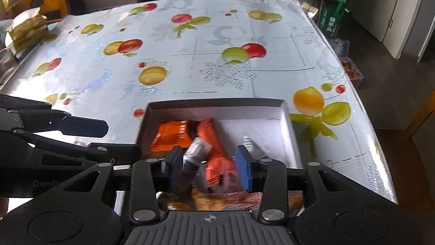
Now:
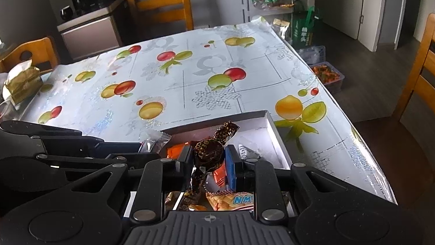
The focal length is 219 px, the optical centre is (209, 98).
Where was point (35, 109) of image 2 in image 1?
[34, 58]
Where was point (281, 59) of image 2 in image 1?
[308, 44]
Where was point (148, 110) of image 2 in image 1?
[149, 75]
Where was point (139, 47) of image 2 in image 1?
[154, 6]
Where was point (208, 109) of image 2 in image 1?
[217, 85]
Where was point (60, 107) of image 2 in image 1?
[59, 59]
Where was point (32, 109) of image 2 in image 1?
[32, 59]
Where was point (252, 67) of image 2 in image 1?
[274, 47]
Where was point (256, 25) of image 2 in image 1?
[286, 2]
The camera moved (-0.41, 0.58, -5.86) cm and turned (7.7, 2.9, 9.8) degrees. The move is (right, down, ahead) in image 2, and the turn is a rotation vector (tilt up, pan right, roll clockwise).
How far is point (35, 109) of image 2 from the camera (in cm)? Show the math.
Same point in image 1: (34, 58)
Lens distortion: too large to triangulate
Depth ≈ 53.3 cm
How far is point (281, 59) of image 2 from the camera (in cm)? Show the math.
Same point in image 1: (308, 44)
Lens distortion: too large to triangulate
Depth ≈ 50.2 cm
